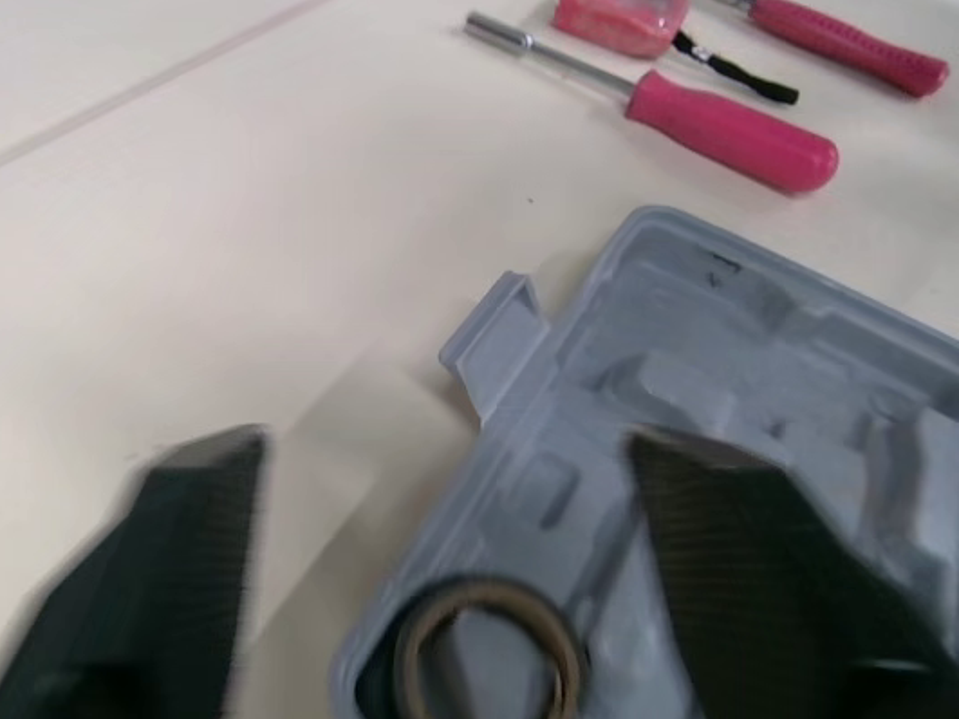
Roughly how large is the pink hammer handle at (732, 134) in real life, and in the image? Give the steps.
True size ≈ 8.6 cm
Endpoints: (634, 94), (831, 175)
Size in pixels = √((831 − 634)² + (175 − 94)²) = 213 px
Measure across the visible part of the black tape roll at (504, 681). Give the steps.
True size ≈ 3.9 cm
Endpoints: (397, 660), (581, 697)
Size in pixels = √((581 − 397)² + (697 − 660)²) = 188 px
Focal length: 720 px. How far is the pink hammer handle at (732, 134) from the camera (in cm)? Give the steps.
Distance = focal length × true size / size in pixels = 720 × 8.6 / 213 = 29.1 cm
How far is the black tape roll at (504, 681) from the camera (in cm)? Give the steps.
Distance = focal length × true size / size in pixels = 720 × 3.9 / 188 = 14.9 cm
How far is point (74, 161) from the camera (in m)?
0.252
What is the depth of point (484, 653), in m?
0.152
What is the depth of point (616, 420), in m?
0.196
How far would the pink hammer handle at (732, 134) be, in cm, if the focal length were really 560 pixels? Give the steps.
Distance = focal length × true size / size in pixels = 560 × 8.6 / 213 = 22.6 cm
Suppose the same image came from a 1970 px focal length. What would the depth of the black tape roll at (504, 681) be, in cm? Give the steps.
Distance = focal length × true size / size in pixels = 1970 × 3.9 / 188 = 40.9 cm
